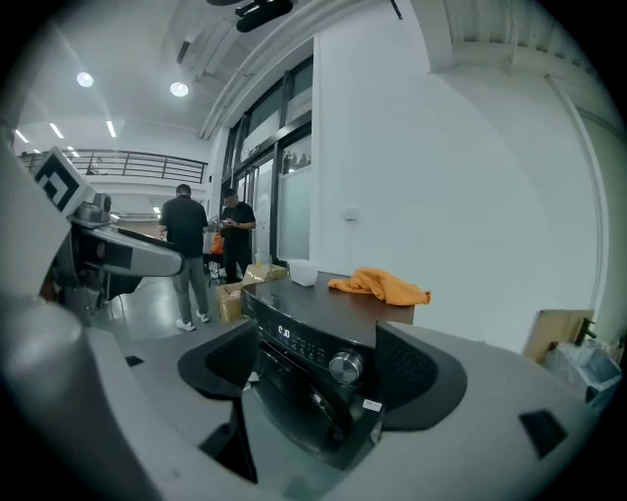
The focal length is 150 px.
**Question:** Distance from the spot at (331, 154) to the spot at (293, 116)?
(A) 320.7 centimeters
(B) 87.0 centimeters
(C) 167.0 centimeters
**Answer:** C

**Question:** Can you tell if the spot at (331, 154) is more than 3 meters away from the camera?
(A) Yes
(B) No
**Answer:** B

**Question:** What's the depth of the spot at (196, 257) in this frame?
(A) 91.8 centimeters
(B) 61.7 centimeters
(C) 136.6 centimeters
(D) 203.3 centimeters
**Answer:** C

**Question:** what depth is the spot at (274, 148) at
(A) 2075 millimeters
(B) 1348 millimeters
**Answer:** A

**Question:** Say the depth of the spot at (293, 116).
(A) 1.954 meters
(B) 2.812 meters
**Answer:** A

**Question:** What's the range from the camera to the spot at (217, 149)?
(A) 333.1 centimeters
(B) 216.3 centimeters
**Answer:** A

